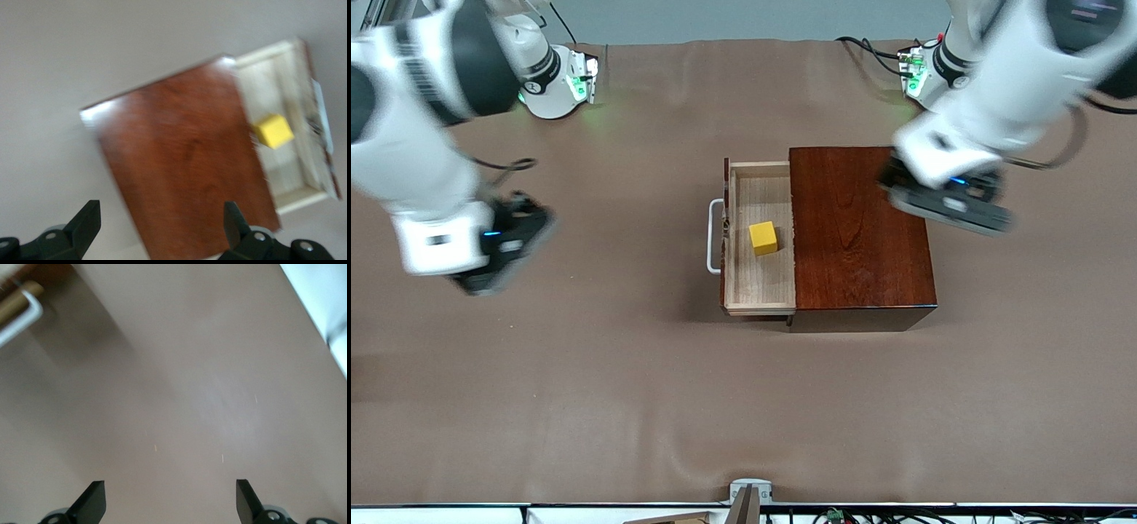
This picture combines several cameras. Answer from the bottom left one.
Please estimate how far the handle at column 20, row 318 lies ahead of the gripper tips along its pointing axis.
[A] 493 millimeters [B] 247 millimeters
[B] 247 millimeters
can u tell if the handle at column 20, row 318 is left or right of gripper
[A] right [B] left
[B] left
